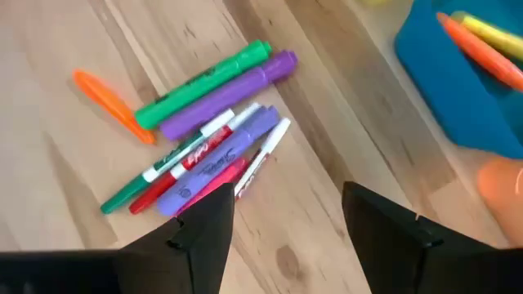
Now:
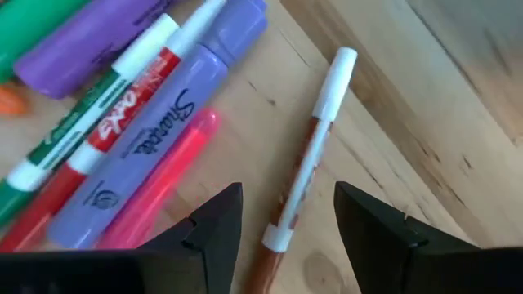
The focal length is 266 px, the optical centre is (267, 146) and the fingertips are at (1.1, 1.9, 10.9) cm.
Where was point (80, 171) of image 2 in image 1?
[175, 177]
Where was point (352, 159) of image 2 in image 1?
[314, 198]
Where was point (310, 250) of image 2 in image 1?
[282, 243]
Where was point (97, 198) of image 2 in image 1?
[182, 192]
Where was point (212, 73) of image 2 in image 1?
[246, 142]
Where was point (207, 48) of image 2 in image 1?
[245, 130]
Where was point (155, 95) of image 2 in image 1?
[217, 147]
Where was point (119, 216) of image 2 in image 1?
[188, 202]
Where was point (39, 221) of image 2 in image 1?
[150, 198]
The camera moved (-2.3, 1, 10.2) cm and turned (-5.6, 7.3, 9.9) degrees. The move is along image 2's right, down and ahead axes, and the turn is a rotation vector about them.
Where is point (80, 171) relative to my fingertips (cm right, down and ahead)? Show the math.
Match in image 1: (175, 177)
Lens distortion: small
Without the rotation = (175, 177) rotated by (5.6, -7.3, -9.9) degrees = (141, 171)
Disparity in x = 141 - 80 = 61 px
Pixels from centre = 141 - 267 = -126 px
Depth = (focal length * move right - pixels from centre * move ahead) / disparity = (266 * (-2.3) - (-126) * 10.2) / 61 = (-611.8 - (-1285.2)) / 61 = 673.4 / 61 = 11.0 cm
Right of the camera = (x - centre x) * depth / focal length = (80 - 267) * 11.0 / 266 = -7.7 cm
Down from the camera = (y - centre y) * depth / focal length = (171 - 146) * 11.0 / 266 = 1.0 cm
From the fingertips = (right, down, depth) - fingertips = (-7.7, 1.0, 11.0) - (1.1, 1.9, 10.9) = (-8.8, -0.9, 0.1) cm
Between the fingers? no
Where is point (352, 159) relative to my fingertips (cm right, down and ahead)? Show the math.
Match in image 1: (314, 198)
Lens distortion: small
Without the rotation = (314, 198) rotated by (5.6, -7.3, -9.9) degrees = (285, 165)
Disparity in x = 285 - 352 = -67 px
Pixels from centre = 285 - 267 = 18 px
Depth = (focal length * move right - pixels from centre * move ahead) / disparity = (266 * (-2.3) - 18 * 10.2) / (-67) = (-611.8 - 183.6) / (-67) = -795.4 / (-67) = 11.9 cm
Right of the camera = (x - centre x) * depth / focal length = (352 - 267) * 11.9 / 266 = 3.8 cm
Down from the camera = (y - centre y) * depth / focal length = (159 - 146) * 11.9 / 266 = 0.6 cm
From the fingertips = (right, down, depth) - fingertips = (3.8, 0.6, 11.9) - (1.1, 1.9, 10.9) = (2.7, -1.3, 1.0) cm
Between the fingers? maybe
